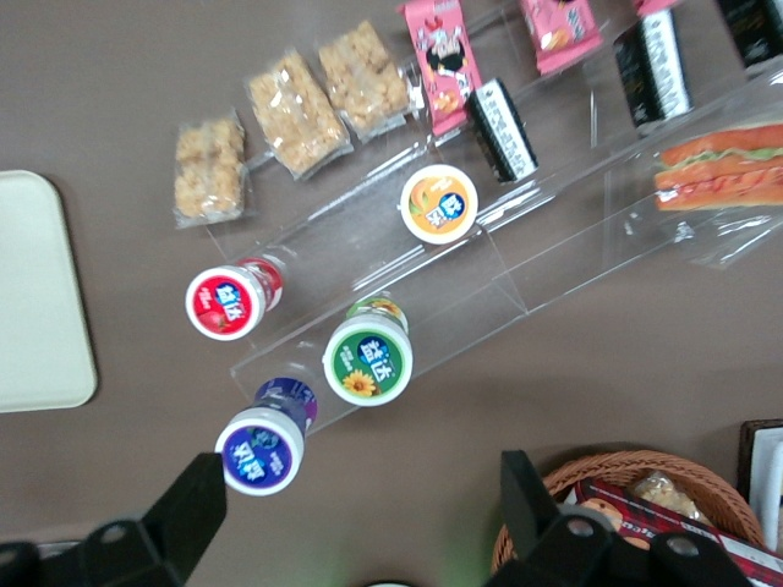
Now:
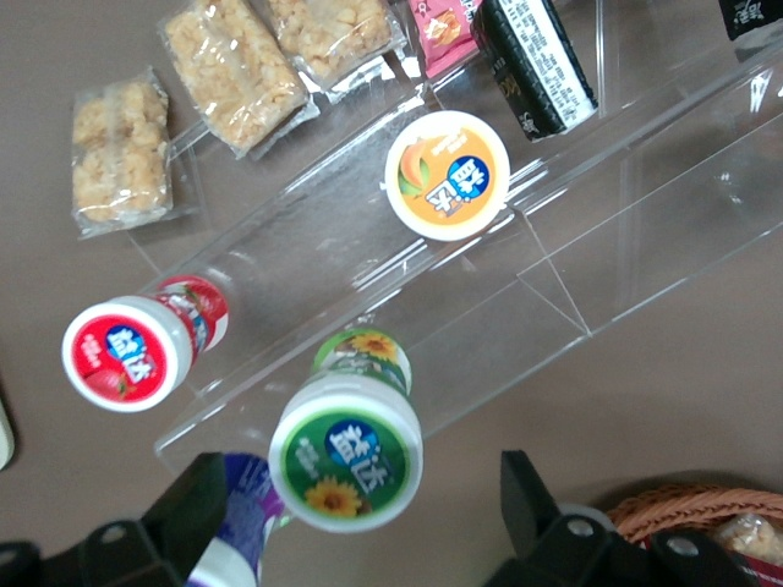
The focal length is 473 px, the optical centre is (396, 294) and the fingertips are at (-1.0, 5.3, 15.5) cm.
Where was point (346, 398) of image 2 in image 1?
[372, 324]
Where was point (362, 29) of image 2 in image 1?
[390, 98]
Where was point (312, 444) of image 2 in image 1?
[350, 349]
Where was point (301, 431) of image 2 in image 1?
[344, 341]
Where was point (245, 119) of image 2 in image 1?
[303, 152]
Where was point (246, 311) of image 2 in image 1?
[294, 287]
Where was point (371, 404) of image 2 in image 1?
[386, 329]
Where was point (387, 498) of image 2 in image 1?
[389, 386]
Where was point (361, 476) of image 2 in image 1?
[376, 371]
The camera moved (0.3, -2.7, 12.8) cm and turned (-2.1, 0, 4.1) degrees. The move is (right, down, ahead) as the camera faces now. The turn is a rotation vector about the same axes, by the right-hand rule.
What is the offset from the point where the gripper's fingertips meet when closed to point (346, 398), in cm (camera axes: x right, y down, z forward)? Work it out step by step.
In image 1: (372, 324)
Lens distortion: small
With the camera's turn undone = (372, 324) rotated by (2.1, 0, -4.1) degrees = (374, 308)
Disparity in y = 308 − 398 = -90 px
Pixels from centre = 308 − 294 = 14 px
Depth = (focal length × move down − pixels from centre × move ahead) ÷ disparity = (473 × (-2.7) − 14 × 12.8) ÷ (-90) = (-1277.1 − 179.2) ÷ (-90) = -1456.3 ÷ (-90) = 16.2 cm
Right of the camera = (x − centre x) × depth ÷ focal length = (346 − 396) × 16.2 ÷ 473 = -1.7 cm
Down from the camera = (y − centre y) × depth ÷ focal length = (398 − 294) × 16.2 ÷ 473 = 3.6 cm
Offset = (right, down, depth) − fingertips = (-1.7, 3.6, 16.2) − (-1.0, 5.3, 15.5) = (-0.7, -1.7, 0.7) cm
Between the fingers? maybe
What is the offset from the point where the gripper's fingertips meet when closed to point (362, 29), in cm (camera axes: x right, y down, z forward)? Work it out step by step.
In image 1: (390, 98)
Lens distortion: small
With the camera's turn undone = (390, 98) rotated by (2.1, 0, -4.1) degrees = (375, 78)
Disparity in y = 78 − 29 = 49 px
Pixels from centre = 78 − 294 = -216 px
Depth = (focal length × move down − pixels from centre × move ahead) ÷ disparity = (473 × (-2.7) − (-216) × 12.8) ÷ 49 = (-1277.1 − (-2764.8)) ÷ 49 = 1487.7 ÷ 49 = 30.4 cm
Right of the camera ≈ -2.2 cm
Down from the camera ≈ -17.2 cm
Offset = (right, down, depth) − fingertips = (-2.2, -17.2, 30.4) − (-1.0, 5.3, 15.5) = (-1.2, -22.5, 14.9) cm
Between the fingers? no
